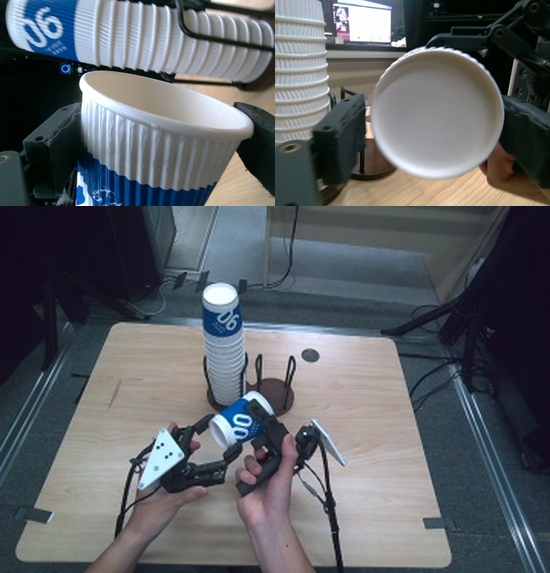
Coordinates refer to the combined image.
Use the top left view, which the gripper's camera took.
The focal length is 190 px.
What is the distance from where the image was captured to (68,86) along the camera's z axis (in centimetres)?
135.8

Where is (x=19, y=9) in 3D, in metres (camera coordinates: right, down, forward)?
(-0.120, -0.096, 0.191)

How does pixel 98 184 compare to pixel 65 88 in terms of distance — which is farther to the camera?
pixel 65 88

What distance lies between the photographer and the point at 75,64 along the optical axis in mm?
1358

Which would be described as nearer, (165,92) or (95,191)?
(95,191)

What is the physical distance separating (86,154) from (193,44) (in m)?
0.171

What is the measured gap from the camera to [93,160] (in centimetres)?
7.1

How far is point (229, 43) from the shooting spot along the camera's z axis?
7.65 inches

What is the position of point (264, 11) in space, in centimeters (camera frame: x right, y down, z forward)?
(11.3, -8.2, 16.3)

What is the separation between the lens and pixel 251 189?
0.793 feet

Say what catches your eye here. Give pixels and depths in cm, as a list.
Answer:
- cup (153, 150): 5.6 cm

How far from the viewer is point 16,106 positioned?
1295mm

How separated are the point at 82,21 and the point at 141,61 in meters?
0.074

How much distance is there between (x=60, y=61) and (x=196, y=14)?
131.1 cm

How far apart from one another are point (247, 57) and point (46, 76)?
138.5cm

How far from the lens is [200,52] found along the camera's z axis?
0.206 meters

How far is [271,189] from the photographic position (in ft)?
0.222

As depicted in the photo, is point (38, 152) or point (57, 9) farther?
point (57, 9)
